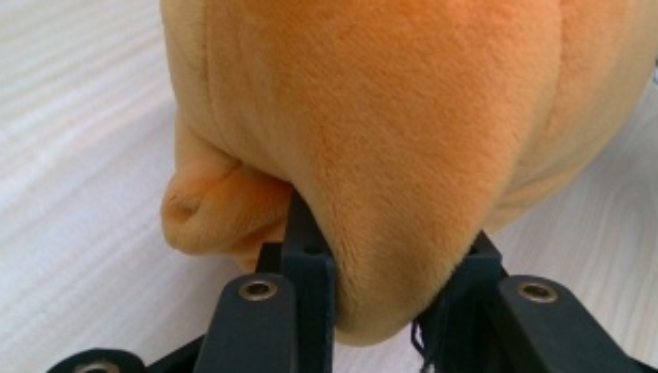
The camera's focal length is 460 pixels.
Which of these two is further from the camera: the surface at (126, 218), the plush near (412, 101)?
The surface at (126, 218).
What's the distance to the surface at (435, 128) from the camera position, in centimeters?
Depth: 6.8 cm.
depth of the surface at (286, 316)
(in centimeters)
Around 6.5 cm.
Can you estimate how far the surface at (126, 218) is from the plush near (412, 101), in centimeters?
Just about 12.8 cm.
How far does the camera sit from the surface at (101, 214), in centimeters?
Roughly 15.9 cm from the viewpoint.
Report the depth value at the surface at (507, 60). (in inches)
2.5 in from the camera.
